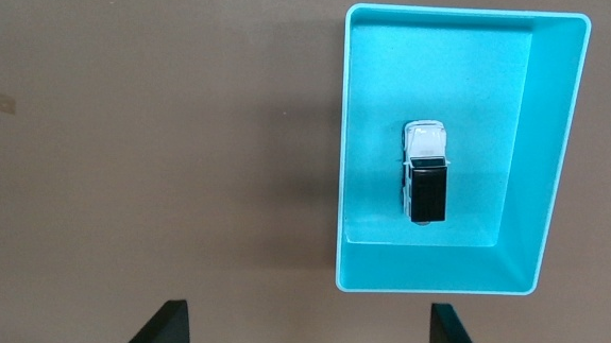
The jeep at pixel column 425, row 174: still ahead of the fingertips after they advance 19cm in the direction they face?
Yes
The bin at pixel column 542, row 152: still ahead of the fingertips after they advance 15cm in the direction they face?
Yes
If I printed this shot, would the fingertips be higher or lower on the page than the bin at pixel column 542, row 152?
The fingertips are lower in the shot.
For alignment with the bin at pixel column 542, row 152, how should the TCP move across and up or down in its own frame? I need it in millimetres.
It's 247mm right and 37mm up.
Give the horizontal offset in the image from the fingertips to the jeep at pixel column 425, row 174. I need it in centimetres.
Approximately 11.5cm right.
